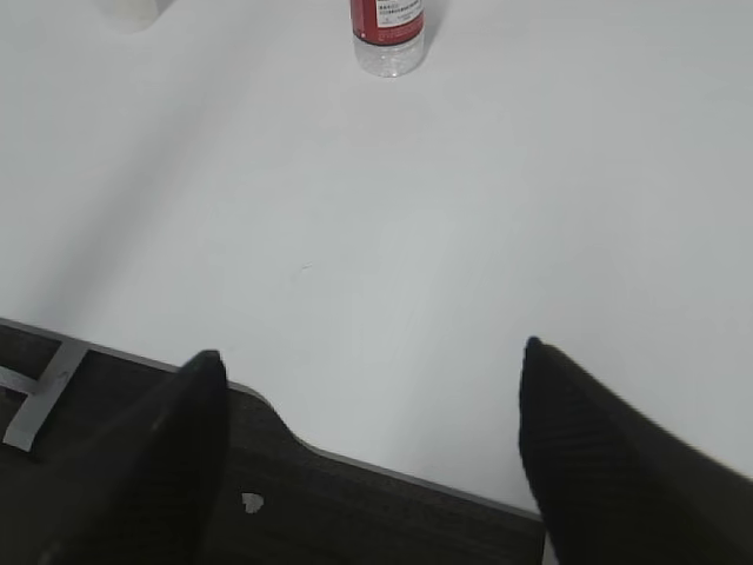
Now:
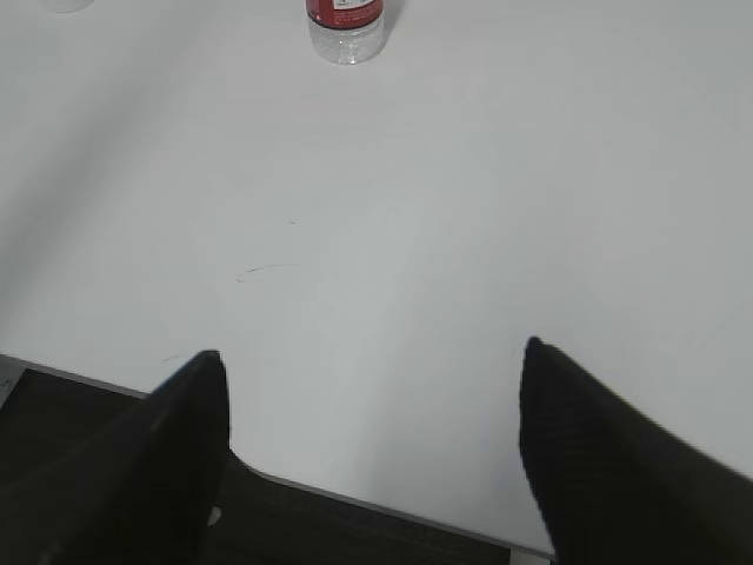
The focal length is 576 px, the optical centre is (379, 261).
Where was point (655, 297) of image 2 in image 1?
[682, 298]
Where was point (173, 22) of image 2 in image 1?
[229, 40]
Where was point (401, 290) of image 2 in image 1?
[438, 288]
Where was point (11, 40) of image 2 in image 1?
[83, 58]
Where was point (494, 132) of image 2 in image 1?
[529, 140]
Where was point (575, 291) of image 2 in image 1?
[604, 291]
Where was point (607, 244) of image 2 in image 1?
[636, 247]
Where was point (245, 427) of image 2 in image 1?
[296, 410]
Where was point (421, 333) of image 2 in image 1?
[457, 329]
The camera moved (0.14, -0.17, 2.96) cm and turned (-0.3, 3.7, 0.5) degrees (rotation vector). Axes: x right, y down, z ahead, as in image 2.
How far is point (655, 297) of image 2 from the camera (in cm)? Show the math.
Same point in image 1: (682, 298)
Lens distortion: small
With the camera's turn undone = (682, 298) rotated by (0.3, -3.7, -0.5) degrees = (636, 291)
Disparity in x = 636 - 655 = -19 px
Pixels from centre = 636 - 379 = 257 px
Depth = (focal length * move right - pixels from centre * move ahead) / disparity = (576 * 0.14 - 257 * 2.96) / (-19) = (80.64 - 760.72) / (-19) = -680.08 / (-19) = 35.8 cm
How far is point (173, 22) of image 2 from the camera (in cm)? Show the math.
Same point in image 1: (229, 40)
Lens distortion: small
With the camera's turn undone = (229, 40) rotated by (0.3, -3.7, -0.5) degrees = (186, 34)
Disparity in x = 186 - 173 = 13 px
Pixels from centre = 186 - 379 = -193 px
Depth = (focal length * move right - pixels from centre * move ahead) / disparity = (576 * 0.14 - (-193) * 2.96) / 13 = (80.64 - (-571.28)) / 13 = 651.92 / 13 = 50.1 cm
